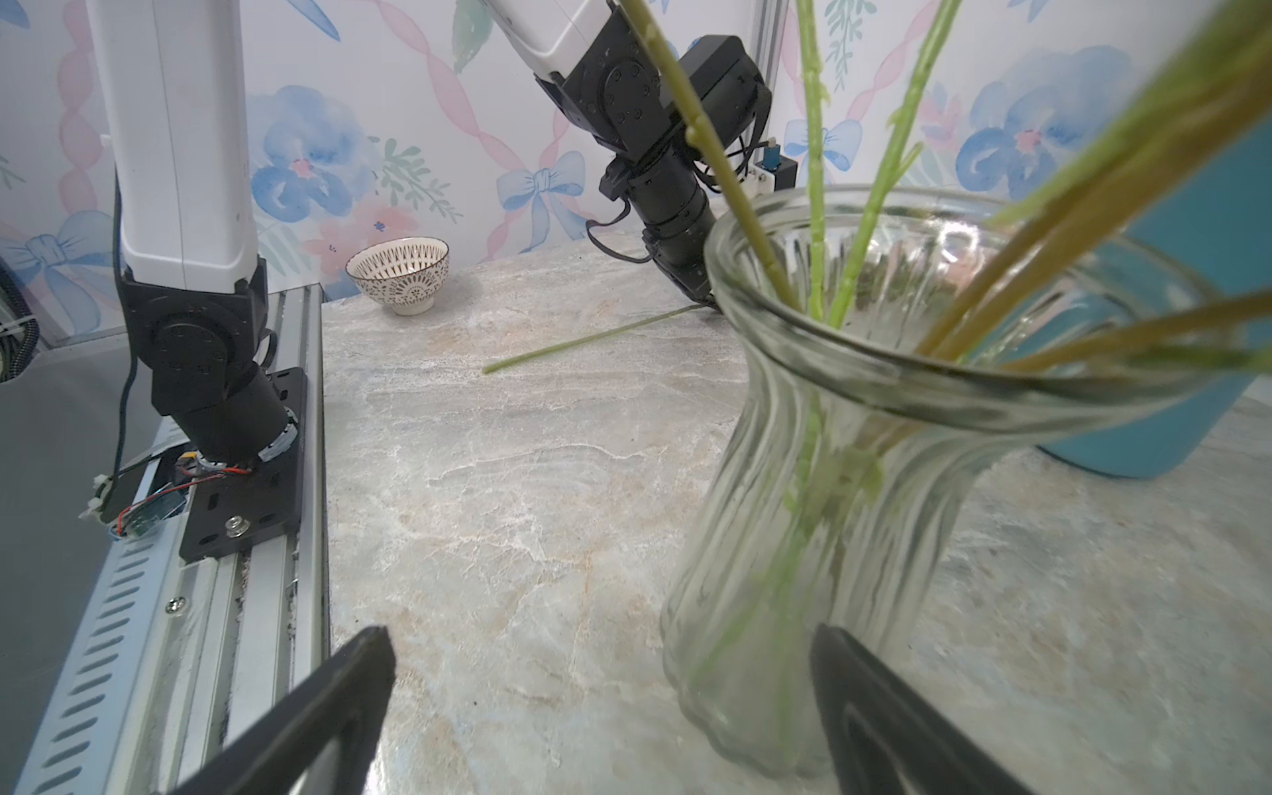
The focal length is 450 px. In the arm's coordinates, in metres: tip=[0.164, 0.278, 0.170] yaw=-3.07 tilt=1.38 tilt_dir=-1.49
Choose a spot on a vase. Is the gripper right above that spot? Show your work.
Vase: pixel (827, 483)
Where the gripper would land: below the picture
Offset right in the picture ≈ 0.062 m
Offset up in the picture ≈ 0.036 m
Picture right, in the arm's axes = (cos(yaw), sin(yaw)) = (cos(-3.07), sin(-3.07)) = (-0.997, -0.072)
Picture up, in the arm's axes = (-sin(yaw), cos(yaw)) = (0.072, -0.997)
Move = offset right · picture right + offset up · picture up = 0.062 · (-0.997, -0.072) + 0.036 · (0.072, -0.997) = (-0.059, -0.040) m
New position = tip + move = (0.164, 0.278) + (-0.059, -0.040) = (0.105, 0.238) m
Length of the move = √((-0.059)² + (-0.040)²) = 0.071 m
Lined up (within 0.02 m)? 0.071 ≥ 0.02, so no
